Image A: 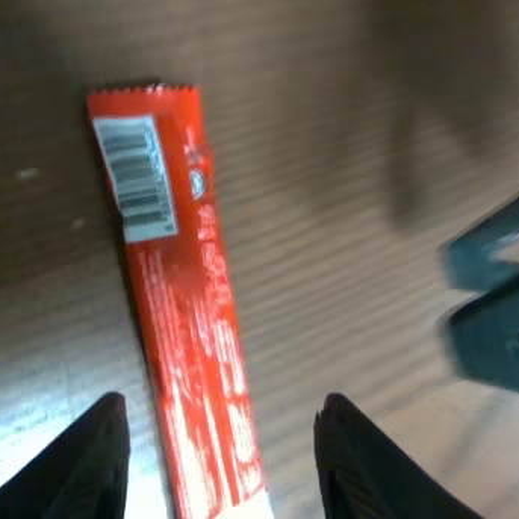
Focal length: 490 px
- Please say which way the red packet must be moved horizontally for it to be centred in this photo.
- right
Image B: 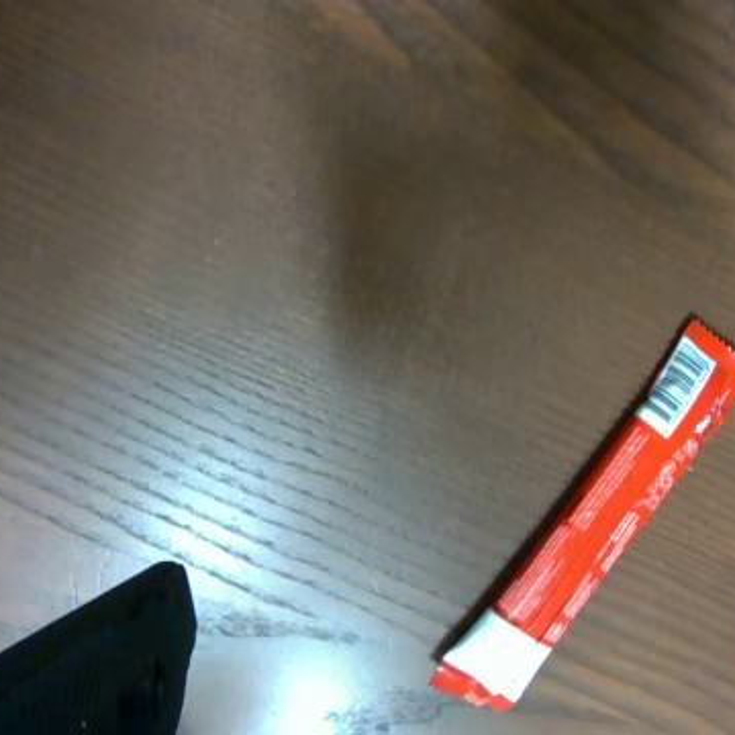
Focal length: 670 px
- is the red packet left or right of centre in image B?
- right
